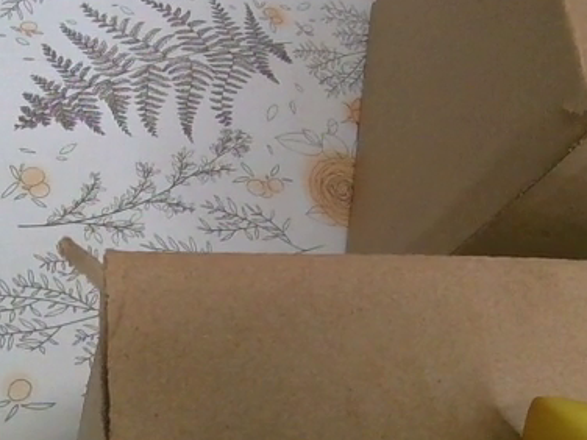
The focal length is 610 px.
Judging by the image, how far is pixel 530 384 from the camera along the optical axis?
0.101 meters

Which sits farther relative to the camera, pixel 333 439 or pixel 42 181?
pixel 42 181

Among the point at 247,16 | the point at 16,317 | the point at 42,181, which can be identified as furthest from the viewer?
the point at 247,16

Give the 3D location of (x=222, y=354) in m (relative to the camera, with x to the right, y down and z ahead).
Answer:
(-0.010, 0.019, 0.085)

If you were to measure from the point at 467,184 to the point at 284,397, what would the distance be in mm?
127

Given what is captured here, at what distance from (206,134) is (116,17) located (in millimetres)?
88

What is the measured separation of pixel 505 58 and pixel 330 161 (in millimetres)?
146

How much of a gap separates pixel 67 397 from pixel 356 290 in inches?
6.66

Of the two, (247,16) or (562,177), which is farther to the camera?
(247,16)

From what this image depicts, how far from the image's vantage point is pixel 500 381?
0.099 metres

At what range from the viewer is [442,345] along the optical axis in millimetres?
99

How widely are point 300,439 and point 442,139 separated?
158 millimetres

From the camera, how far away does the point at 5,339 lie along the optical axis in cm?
22.8

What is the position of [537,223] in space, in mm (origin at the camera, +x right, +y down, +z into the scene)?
(68, 1, 175)

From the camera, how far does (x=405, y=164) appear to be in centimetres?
25.2

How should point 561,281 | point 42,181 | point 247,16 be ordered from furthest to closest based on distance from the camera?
point 247,16 → point 42,181 → point 561,281

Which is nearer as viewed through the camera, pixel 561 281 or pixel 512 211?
pixel 561 281

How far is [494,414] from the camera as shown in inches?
3.77

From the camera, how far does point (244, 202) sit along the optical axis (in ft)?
0.969

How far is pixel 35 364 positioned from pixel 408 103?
0.188 meters

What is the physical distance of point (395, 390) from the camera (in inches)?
3.63

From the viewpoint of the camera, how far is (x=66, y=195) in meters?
0.266

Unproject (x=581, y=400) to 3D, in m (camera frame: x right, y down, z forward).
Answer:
(0.046, 0.029, 0.102)
